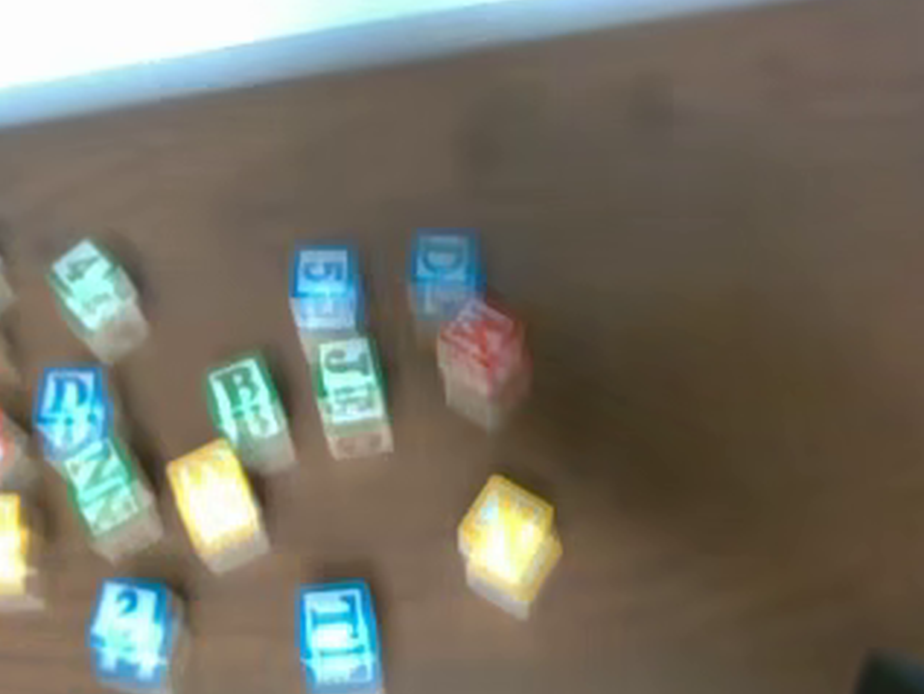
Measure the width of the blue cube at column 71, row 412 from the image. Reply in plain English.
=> The blue cube at column 71, row 412 is approximately 37 mm in width.
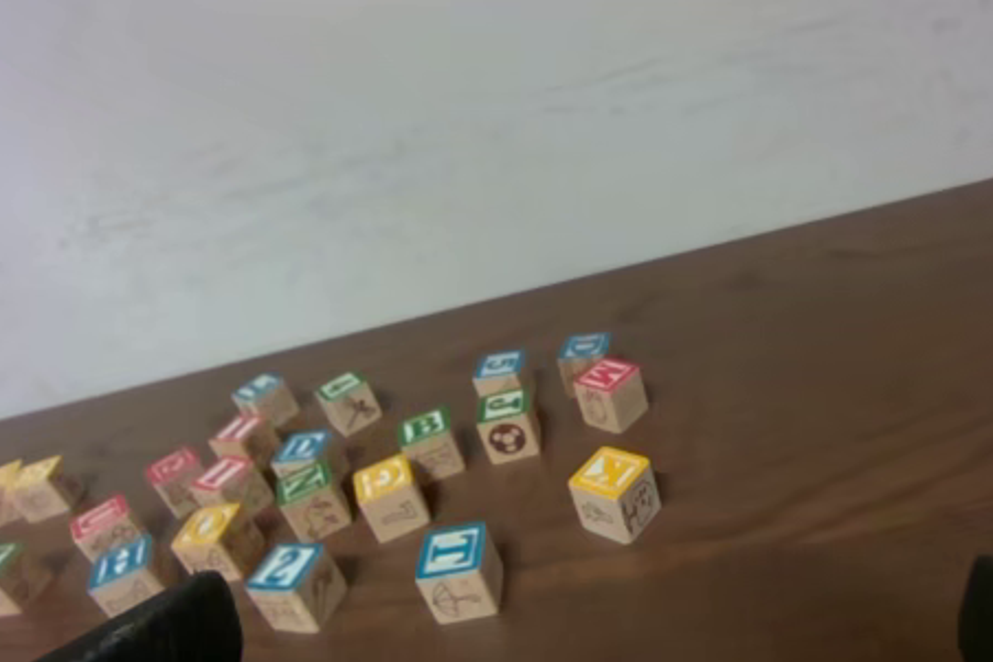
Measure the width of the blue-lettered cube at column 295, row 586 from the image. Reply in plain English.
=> The blue-lettered cube at column 295, row 586 is approximately 41 mm in width.
